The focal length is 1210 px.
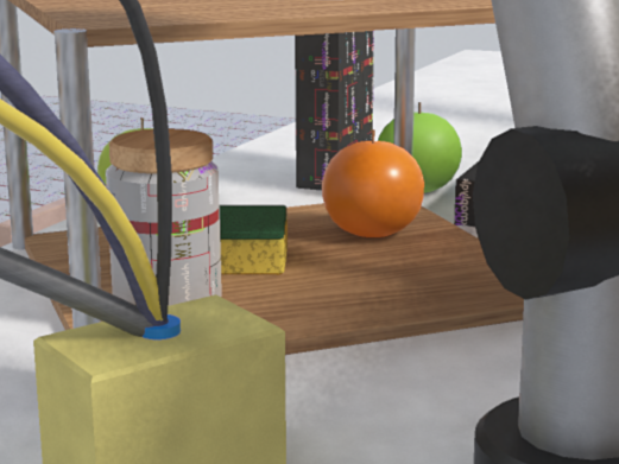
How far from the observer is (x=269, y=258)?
0.839 meters

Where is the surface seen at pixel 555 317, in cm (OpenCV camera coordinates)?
(10.4, 3.6, 51.8)

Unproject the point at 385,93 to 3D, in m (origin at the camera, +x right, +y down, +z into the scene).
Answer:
(0.097, -0.178, 1.558)

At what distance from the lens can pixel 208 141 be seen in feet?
2.456

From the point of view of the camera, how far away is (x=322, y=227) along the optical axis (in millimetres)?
955

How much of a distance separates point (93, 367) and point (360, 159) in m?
0.425

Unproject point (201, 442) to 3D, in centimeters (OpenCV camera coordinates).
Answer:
(-4.8, 9.3, 53.6)

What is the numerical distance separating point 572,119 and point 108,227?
0.199m

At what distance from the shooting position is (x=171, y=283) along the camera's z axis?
74.7cm

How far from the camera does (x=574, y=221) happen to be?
47.8 centimetres

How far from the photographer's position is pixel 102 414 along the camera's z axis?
502mm

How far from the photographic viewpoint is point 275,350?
54.9 cm

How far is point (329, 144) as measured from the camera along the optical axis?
1080 millimetres

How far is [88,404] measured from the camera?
1.643ft
